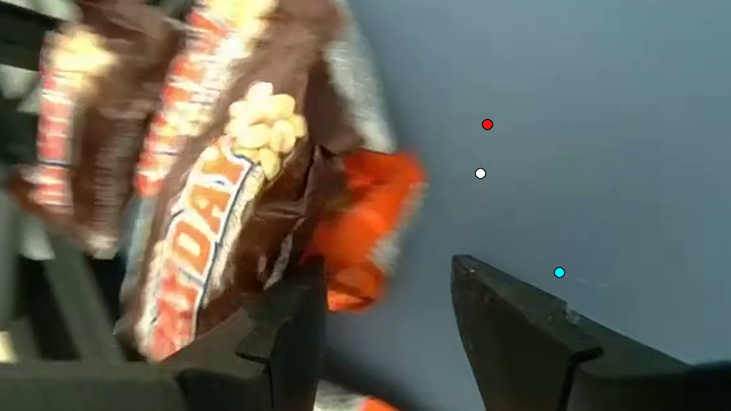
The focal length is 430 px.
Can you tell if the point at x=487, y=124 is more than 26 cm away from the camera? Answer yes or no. no
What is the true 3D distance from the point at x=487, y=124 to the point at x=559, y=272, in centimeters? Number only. 4.0
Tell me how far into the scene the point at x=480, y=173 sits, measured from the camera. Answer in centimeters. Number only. 10.8
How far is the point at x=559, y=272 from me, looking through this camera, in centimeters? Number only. 10.2
